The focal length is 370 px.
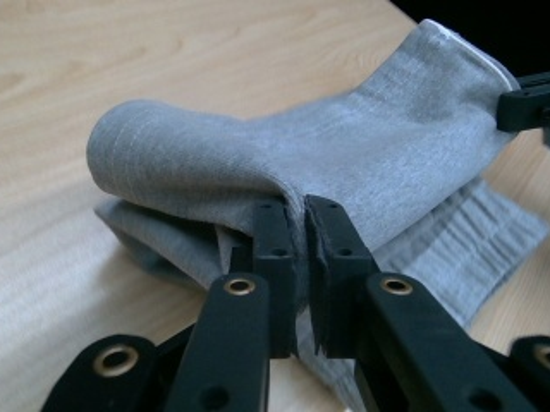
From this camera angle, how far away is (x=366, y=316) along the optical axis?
0.070 metres

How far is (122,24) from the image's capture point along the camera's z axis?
0.268 meters

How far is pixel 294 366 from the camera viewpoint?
181 millimetres

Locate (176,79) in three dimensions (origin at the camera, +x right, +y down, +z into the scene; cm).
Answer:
(-7.0, -8.9, 25.8)

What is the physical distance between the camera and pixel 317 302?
0.084m

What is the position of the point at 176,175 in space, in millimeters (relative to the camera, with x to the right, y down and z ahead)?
(-27, -8, 101)

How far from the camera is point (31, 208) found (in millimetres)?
171

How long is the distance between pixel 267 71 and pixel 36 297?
234 mm

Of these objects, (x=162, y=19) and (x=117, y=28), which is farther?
(x=162, y=19)

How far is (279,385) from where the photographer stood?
0.173 metres

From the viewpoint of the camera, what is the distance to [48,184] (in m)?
0.180

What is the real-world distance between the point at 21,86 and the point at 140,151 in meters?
0.153

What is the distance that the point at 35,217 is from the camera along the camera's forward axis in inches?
6.66

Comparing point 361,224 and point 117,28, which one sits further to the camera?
point 117,28

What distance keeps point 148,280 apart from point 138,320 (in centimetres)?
1.9

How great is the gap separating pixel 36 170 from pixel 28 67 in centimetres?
7.7

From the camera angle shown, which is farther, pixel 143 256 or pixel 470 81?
pixel 470 81

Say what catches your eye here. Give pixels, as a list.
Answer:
- grey cloth (341, 155)
